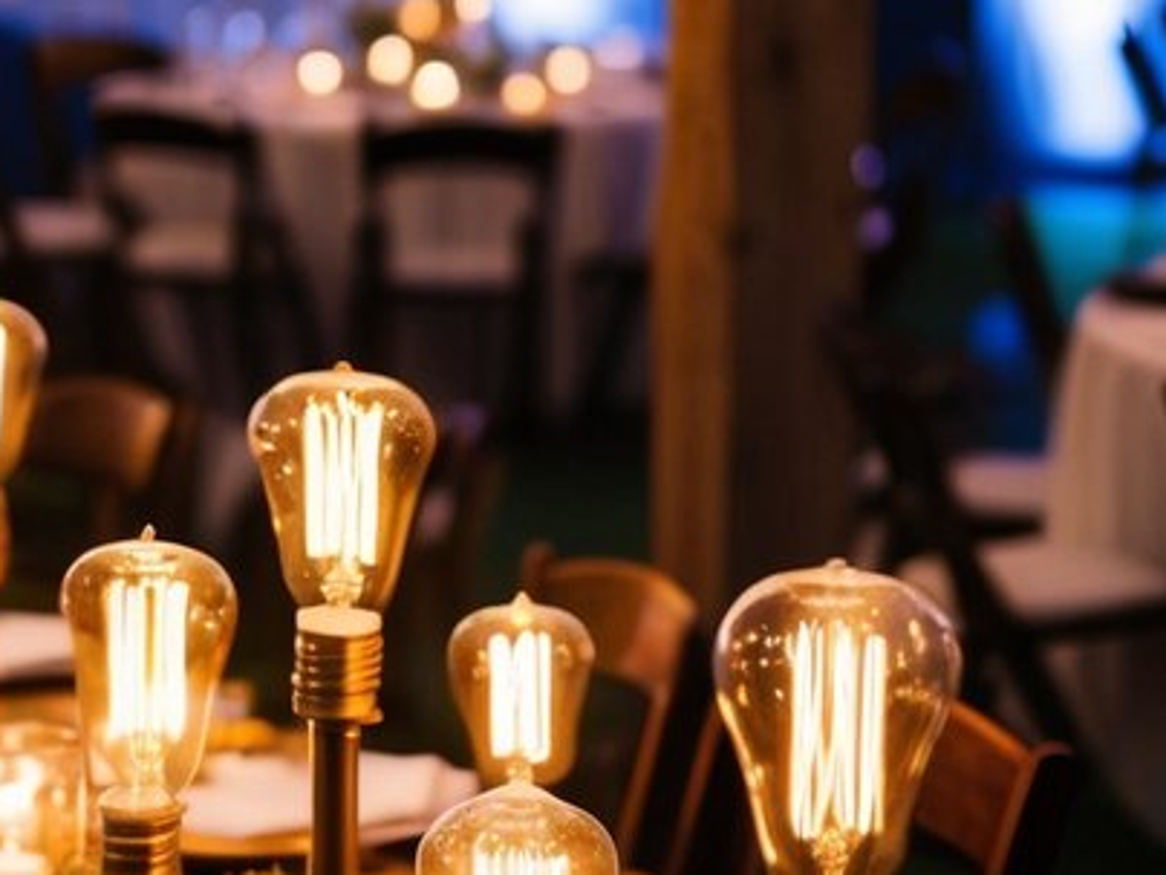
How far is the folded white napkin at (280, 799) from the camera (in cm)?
273.6
